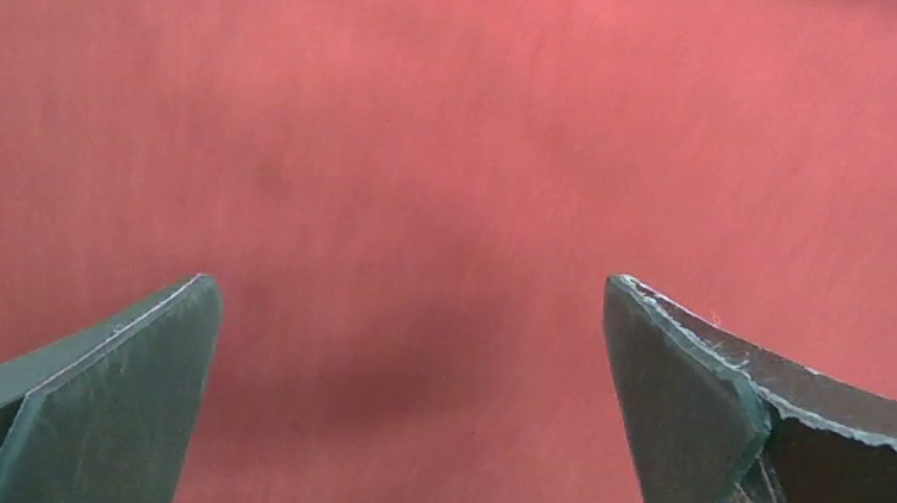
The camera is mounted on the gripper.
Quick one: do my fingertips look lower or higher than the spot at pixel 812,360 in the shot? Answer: The fingertips are higher in the shot.
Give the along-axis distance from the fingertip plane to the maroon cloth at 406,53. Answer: 8.9 centimetres more.
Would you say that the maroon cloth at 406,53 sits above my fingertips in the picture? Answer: Yes.
